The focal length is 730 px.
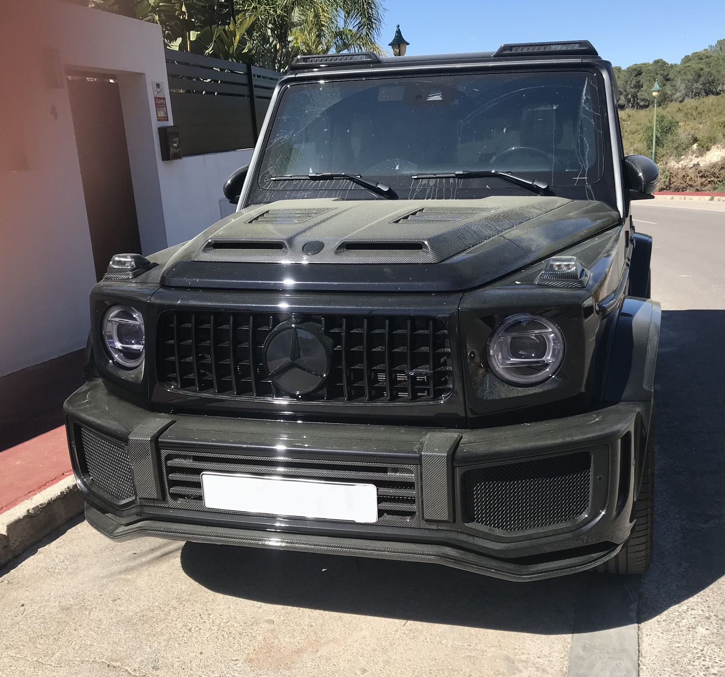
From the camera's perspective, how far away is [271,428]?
238 cm

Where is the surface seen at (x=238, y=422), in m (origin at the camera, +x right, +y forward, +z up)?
(-0.41, 2.44, -0.28)

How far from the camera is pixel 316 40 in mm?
17594

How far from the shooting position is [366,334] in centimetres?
225

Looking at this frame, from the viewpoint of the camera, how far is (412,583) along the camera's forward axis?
286 centimetres

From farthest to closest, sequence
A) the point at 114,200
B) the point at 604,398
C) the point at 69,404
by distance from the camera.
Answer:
the point at 114,200
the point at 69,404
the point at 604,398

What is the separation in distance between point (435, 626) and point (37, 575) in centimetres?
169

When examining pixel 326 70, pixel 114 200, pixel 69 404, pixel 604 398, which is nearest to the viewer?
pixel 604 398

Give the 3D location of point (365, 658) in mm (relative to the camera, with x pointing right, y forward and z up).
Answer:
(9, 2416, -1059)

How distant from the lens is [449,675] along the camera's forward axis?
7.57ft

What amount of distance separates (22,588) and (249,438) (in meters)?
1.40

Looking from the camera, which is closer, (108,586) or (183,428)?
(183,428)

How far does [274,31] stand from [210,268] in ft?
52.4

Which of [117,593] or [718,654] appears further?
[117,593]

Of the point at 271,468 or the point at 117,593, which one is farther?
the point at 117,593

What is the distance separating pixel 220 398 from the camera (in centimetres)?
245

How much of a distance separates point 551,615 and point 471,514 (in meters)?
0.72

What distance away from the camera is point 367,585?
2.85 meters

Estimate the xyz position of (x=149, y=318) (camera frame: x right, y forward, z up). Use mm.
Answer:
(-721, 2469, 66)

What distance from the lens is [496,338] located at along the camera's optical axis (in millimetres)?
2203

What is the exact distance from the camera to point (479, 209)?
2.88 metres

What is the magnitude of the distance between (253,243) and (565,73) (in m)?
1.86

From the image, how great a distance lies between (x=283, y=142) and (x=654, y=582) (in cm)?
266
